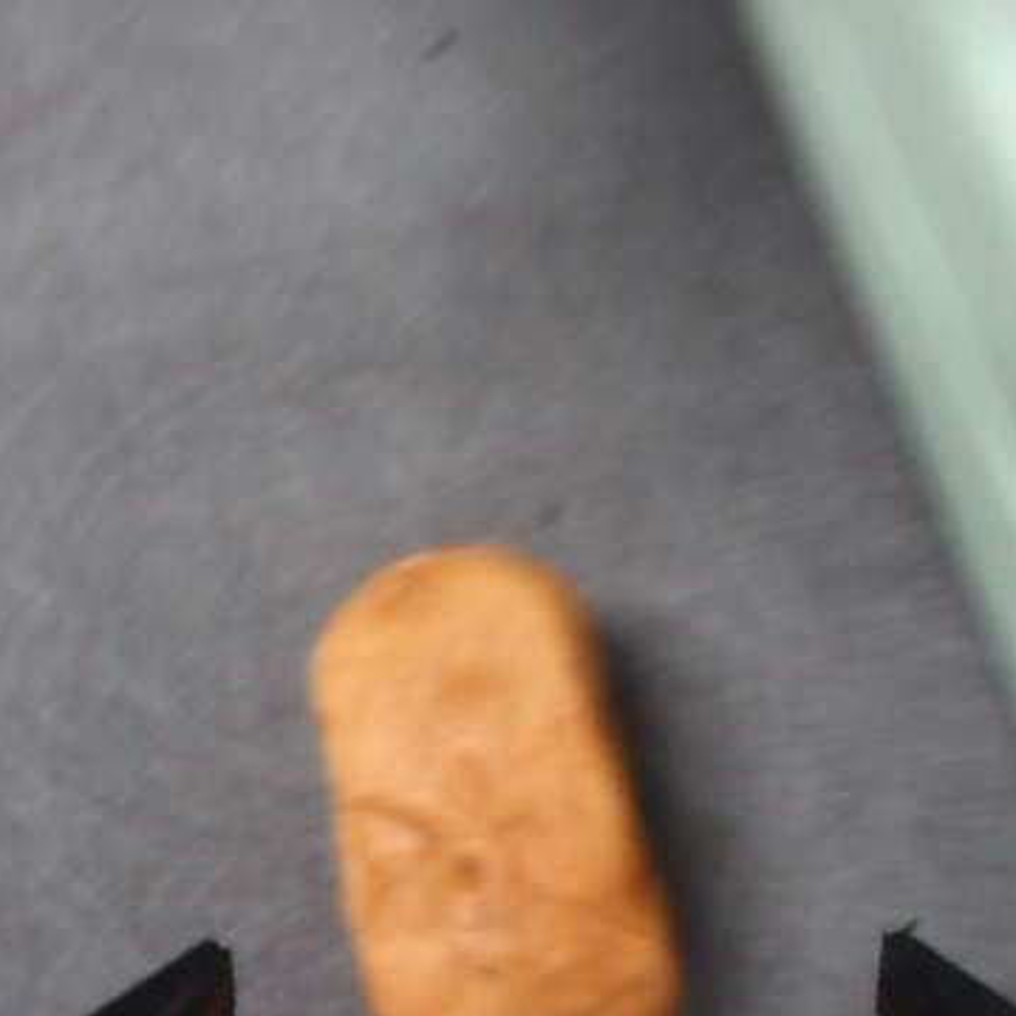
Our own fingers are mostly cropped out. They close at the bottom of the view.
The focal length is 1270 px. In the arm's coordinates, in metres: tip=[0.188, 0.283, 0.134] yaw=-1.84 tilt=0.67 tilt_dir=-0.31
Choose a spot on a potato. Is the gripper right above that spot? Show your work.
Potato: pixel (491, 822)
Spot straight below the gripper: (541, 1011)
Error right in the image: about -0.008 m
Error up in the image: about 0.028 m
Image right, in the arm's axes = (cos(yaw), sin(yaw)) = (cos(-1.84), sin(-1.84)) = (-0.266, -0.964)
Image up, in the arm's axes = (-sin(yaw), cos(yaw)) = (0.964, -0.266)
Move = error right * image right + error up * image up = -0.008 * (-0.266, -0.964) + 0.028 * (0.964, -0.266) = (0.029, 0.000) m
New position = tip + move = (0.188, 0.283) + (0.029, 0.000) = (0.217, 0.283) m
Distance to move = sqrt(0.029^2 + 0.000^2) = 0.029 m
Lined up (within 0.02 m)? 0.029 >= 0.02, so no
